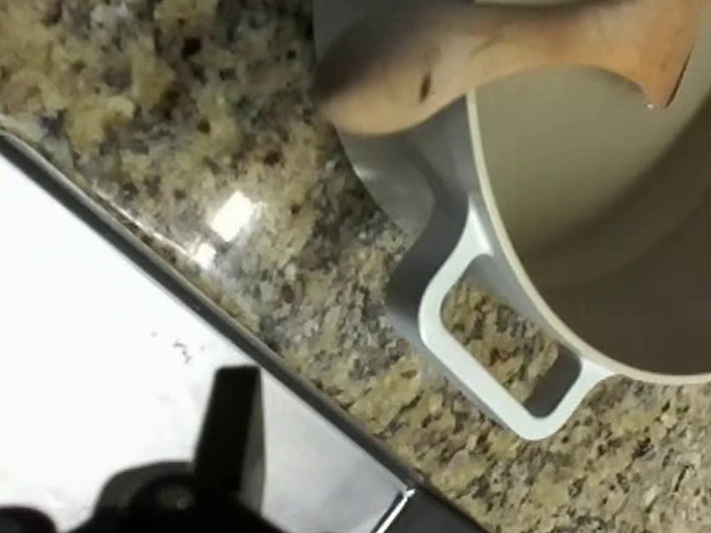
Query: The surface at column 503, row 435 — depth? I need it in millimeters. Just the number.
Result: 445
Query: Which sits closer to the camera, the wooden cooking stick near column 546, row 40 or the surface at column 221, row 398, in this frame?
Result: surface at column 221, row 398
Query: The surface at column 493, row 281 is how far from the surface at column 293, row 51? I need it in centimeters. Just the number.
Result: 11.2
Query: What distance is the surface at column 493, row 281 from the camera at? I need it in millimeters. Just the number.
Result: 297
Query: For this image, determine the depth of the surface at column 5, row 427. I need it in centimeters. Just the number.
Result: 48.3
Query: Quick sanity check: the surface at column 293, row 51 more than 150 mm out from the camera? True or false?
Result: True.
